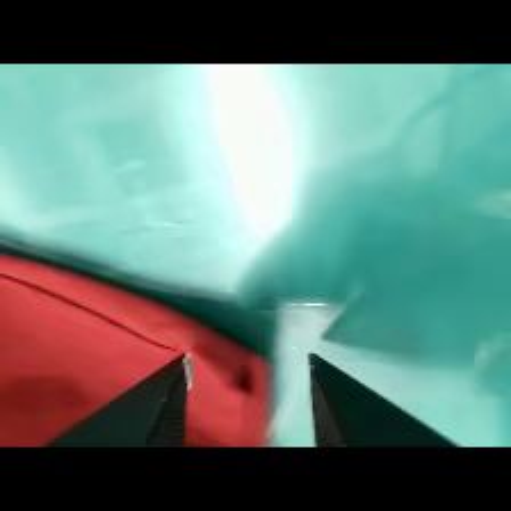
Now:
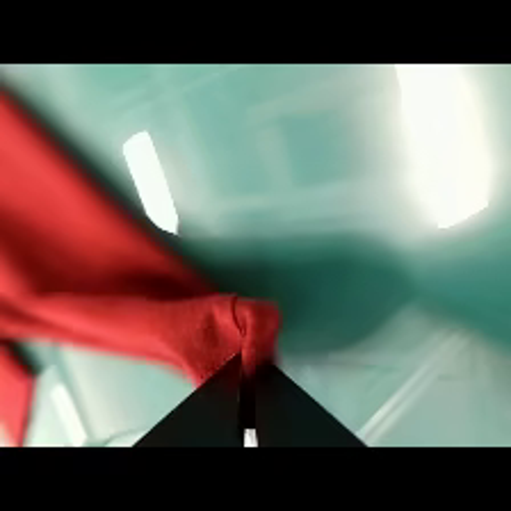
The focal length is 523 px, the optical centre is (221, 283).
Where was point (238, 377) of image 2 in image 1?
on the gripper
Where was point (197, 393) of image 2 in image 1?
on the gripper
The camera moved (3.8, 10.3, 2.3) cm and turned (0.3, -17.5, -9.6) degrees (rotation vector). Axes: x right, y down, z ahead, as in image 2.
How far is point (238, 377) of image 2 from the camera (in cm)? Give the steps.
In image 1: it moves with the camera, so can't triangulate
Depth ≈ 14.5 cm
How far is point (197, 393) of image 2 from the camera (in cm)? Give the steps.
In image 1: it moves with the camera, so can't triangulate
Depth ≈ 13.3 cm
